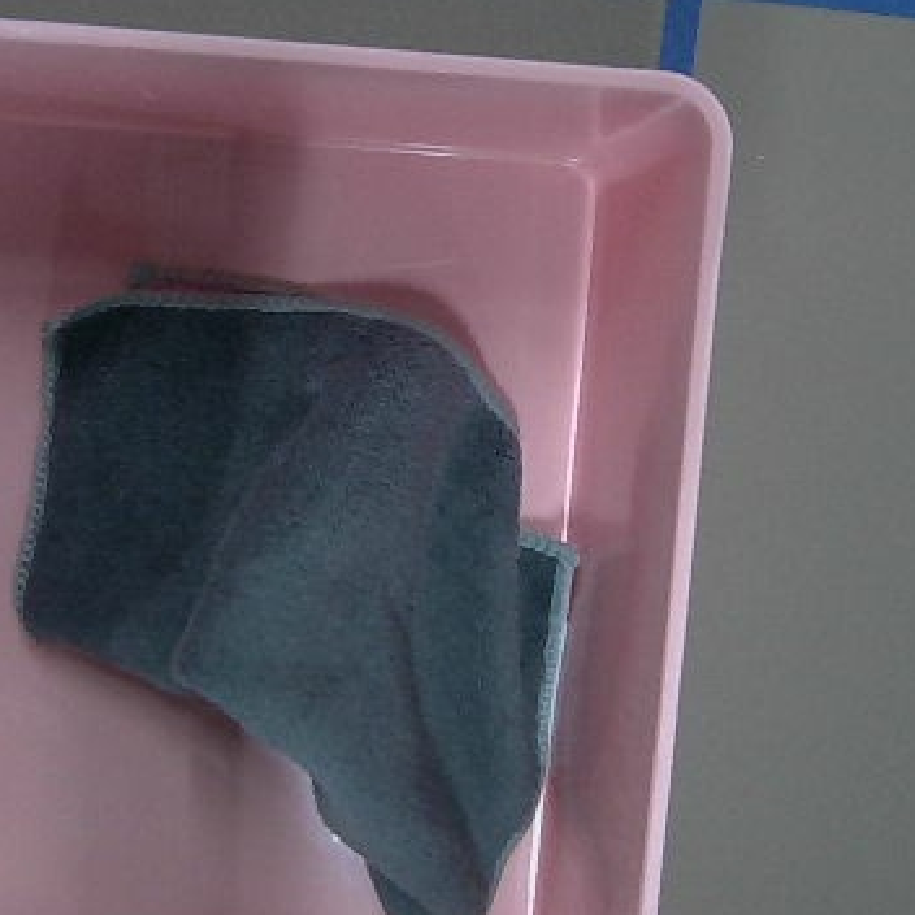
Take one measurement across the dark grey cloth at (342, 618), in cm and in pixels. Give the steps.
Real span ≈ 16.2 cm
Edge pixels: (18, 575), (559, 647)
Span in pixels = √((559 − 18)² + (647 − 575)²) = 546 px
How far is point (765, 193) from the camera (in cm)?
35.5
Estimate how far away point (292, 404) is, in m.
0.344
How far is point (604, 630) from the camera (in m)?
0.322
